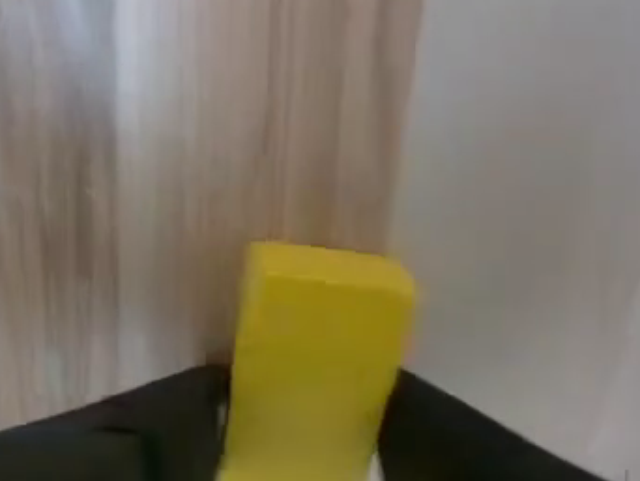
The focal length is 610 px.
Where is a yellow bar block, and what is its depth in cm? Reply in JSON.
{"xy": [305, 412], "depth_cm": 9.5}
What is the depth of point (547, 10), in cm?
8.5
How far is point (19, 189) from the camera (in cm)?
9.6
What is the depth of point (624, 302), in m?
0.100
